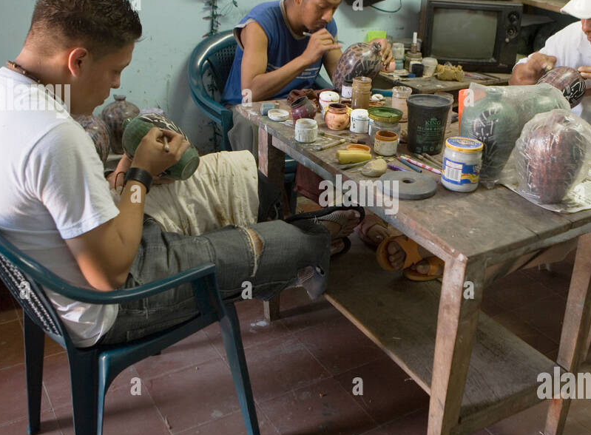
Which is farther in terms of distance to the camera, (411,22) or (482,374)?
(411,22)

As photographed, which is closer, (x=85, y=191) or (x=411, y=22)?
(x=85, y=191)

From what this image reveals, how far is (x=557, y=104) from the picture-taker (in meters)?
1.96

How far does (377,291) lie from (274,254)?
1.67ft

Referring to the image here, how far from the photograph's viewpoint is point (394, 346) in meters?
2.06

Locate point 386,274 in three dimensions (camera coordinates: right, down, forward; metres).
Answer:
(0.34, 0.21, 2.45)

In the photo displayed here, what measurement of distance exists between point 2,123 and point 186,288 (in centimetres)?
62

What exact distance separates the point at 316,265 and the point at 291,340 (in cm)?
68

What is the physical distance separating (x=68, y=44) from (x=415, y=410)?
5.28 feet

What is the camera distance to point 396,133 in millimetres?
2130

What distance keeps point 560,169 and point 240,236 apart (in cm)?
93

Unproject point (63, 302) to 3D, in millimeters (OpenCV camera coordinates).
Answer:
(-575, 214, 1717)

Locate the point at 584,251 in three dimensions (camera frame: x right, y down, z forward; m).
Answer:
(0.85, 0.10, 1.89)

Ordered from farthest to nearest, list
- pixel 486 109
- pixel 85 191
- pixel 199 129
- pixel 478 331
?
pixel 199 129 → pixel 478 331 → pixel 486 109 → pixel 85 191

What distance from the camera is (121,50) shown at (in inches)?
67.5

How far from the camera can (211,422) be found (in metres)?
2.28

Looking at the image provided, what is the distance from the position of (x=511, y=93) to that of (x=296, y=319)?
1372 mm

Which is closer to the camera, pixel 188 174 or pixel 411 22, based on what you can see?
pixel 188 174

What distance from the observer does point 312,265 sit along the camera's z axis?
213 centimetres

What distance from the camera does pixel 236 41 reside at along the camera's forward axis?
3386 mm

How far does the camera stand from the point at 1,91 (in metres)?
1.57

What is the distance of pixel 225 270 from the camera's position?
1944mm

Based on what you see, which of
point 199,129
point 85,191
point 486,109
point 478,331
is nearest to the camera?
point 85,191
